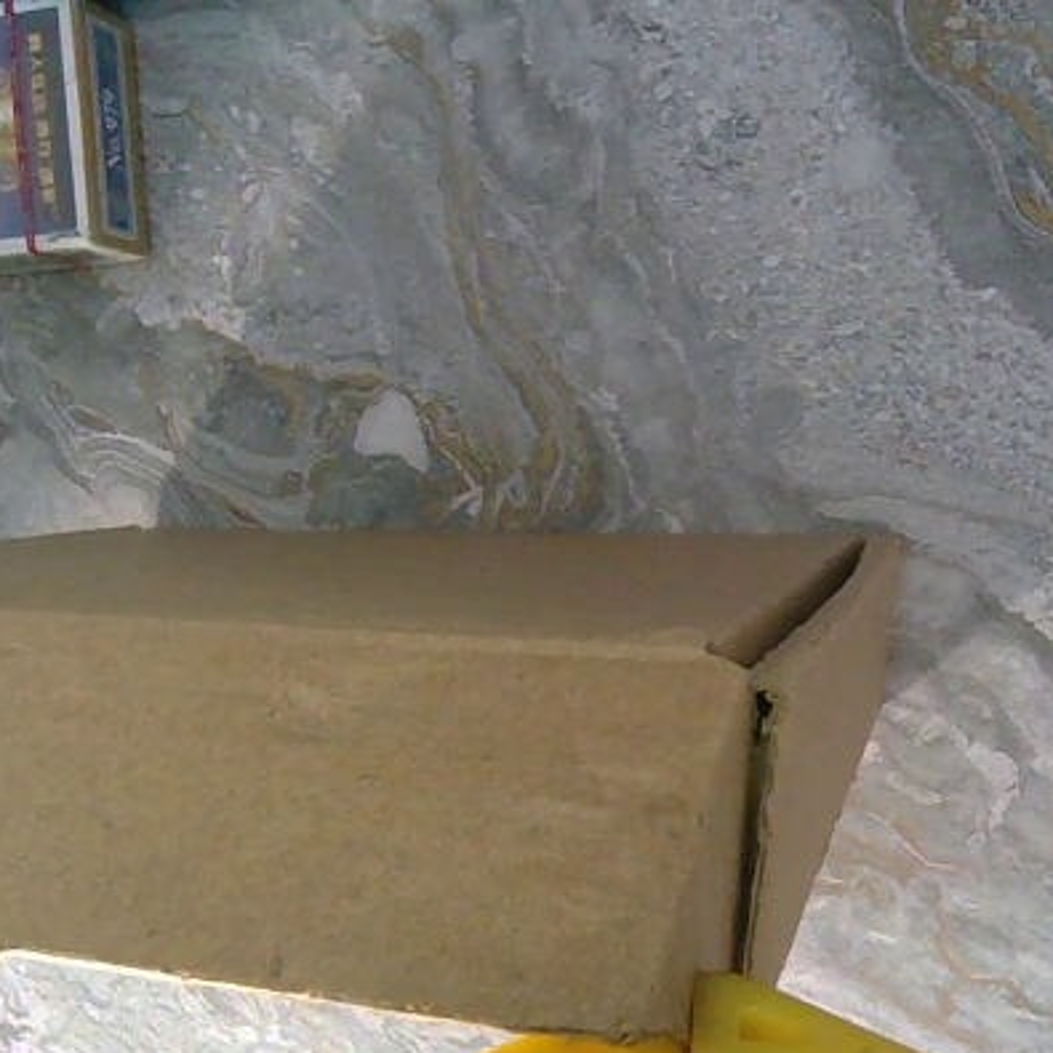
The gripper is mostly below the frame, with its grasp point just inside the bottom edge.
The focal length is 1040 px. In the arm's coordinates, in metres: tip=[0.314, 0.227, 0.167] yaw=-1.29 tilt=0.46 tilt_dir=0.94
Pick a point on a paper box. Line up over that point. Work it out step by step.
Paper box: pixel (502, 779)
Going straight down, the gripper lands at: (731, 964)
Offset right in the picture ≈ -0.015 m
Offset up in the picture ≈ 0.024 m
Picture right, in the arm's axes = (cos(yaw), sin(yaw)) = (cos(-1.29), sin(-1.29)) = (0.277, -0.961)
Picture up, in the arm's axes = (-sin(yaw), cos(yaw)) = (0.961, 0.277)
Move = offset right × picture right + offset up × picture up = -0.015 × (0.277, -0.961) + 0.024 × (0.961, 0.277) = (0.019, 0.021) m
New position = tip + move = (0.314, 0.227) + (0.019, 0.021) = (0.333, 0.248) m
Length of the move = √(0.019² + 0.021²) = 0.028 m
Lined up before the move (within 0.02 m)? 0.028 ≥ 0.02, so no
